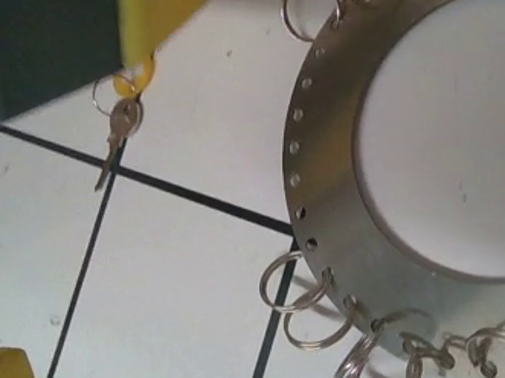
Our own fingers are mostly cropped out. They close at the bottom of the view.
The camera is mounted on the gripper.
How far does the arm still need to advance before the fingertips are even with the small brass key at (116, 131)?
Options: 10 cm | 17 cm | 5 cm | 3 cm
17 cm
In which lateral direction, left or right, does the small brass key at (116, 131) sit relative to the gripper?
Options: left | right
left
